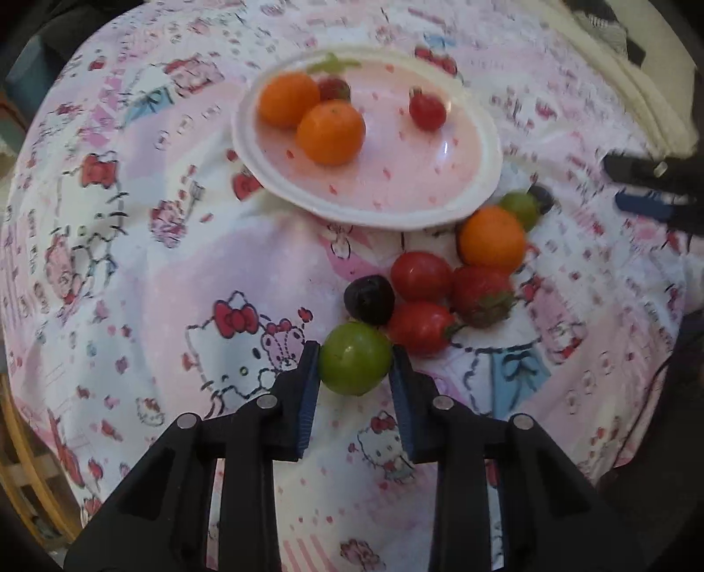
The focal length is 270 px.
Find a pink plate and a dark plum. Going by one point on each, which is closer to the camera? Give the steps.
Pink plate: at (475, 185), depth ≈ 16.1 cm
Dark plum: at (368, 299), depth ≈ 13.1 cm
Depths: 13.1 < 16.1
Closer: dark plum
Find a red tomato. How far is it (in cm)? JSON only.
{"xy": [427, 111], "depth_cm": 17.5}
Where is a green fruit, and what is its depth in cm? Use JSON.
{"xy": [354, 359], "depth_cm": 9.9}
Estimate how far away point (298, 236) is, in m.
0.146
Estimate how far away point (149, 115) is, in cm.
14.1
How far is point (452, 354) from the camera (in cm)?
13.0
